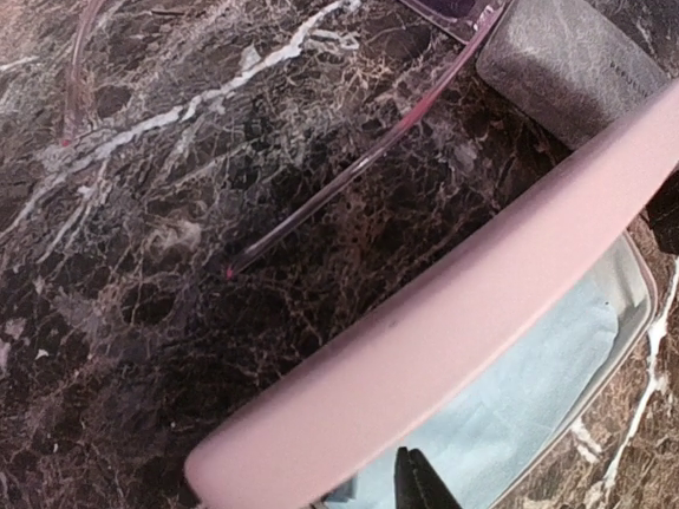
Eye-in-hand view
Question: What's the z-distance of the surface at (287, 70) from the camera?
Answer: 15.1 cm

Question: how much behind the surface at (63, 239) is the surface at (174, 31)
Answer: 2.1 cm

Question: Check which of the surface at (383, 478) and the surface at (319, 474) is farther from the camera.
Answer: the surface at (383, 478)

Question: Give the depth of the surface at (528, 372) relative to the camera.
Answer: 14.0 cm

